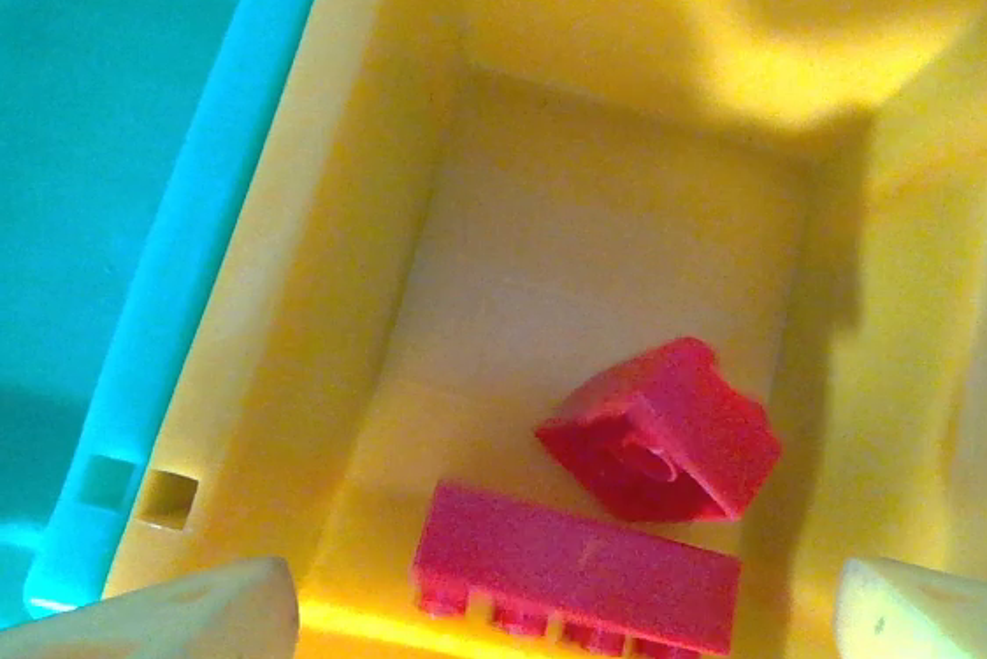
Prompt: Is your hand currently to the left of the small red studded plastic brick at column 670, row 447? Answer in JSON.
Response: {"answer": true}

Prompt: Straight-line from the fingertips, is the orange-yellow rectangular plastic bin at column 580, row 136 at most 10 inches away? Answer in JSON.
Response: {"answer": true}

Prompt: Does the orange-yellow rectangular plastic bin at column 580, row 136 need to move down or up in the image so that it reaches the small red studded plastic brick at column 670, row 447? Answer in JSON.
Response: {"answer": "down"}

